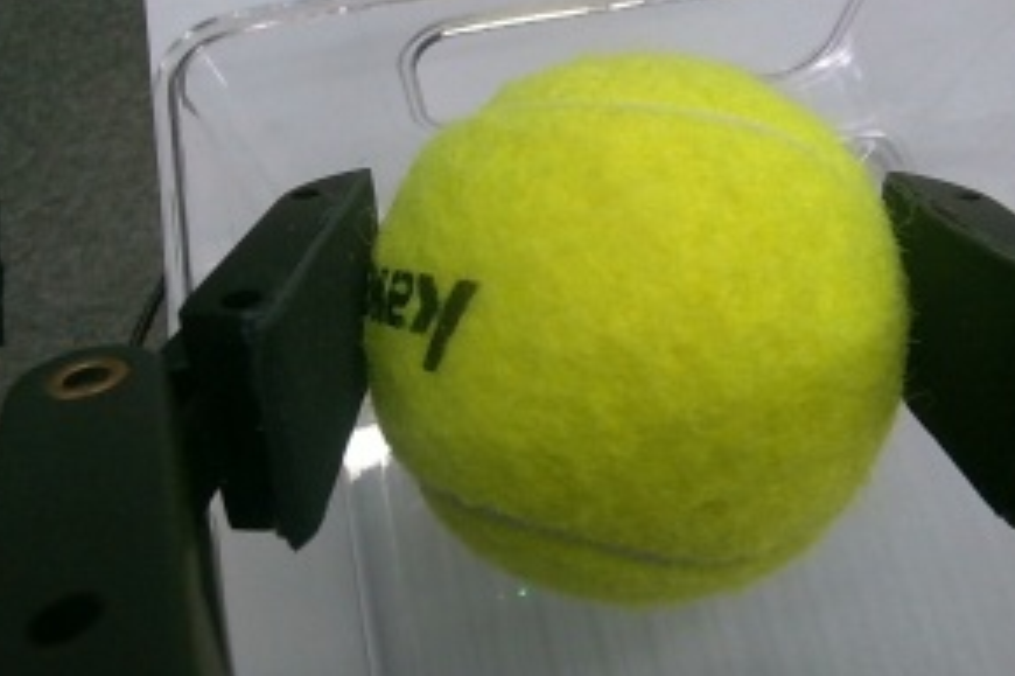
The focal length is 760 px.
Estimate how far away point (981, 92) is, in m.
0.181
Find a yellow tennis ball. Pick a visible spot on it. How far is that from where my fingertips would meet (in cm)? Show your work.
Where the fingertips would meet: at (610, 257), depth: about 10.8 cm
Yellow tennis ball: at (631, 320), depth: about 7.8 cm
Ahead = object depth - fingertip depth = 7.8 - 10.8 = -3.0 cm
Right of the fingertips: about 0.1 cm
Down from the fingertips: about 0.8 cm
Distance = sqrt(ahead^2 + right^2 + down^2) = sqrt((-3.0)^2 + 0.1^2 + 0.8^2) = 3.1 cm
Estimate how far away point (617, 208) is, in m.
0.080
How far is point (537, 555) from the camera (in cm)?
9.2
